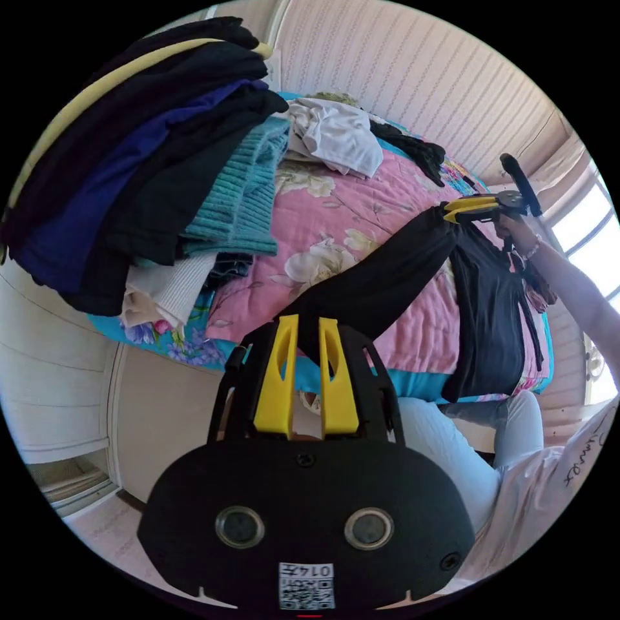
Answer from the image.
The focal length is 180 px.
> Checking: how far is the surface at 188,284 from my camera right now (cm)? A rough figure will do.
That's 15 centimeters.
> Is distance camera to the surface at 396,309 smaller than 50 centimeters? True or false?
true
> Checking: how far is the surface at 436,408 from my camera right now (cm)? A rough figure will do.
It's about 27 centimeters away.
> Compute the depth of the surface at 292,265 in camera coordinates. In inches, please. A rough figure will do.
Close to 9 inches.
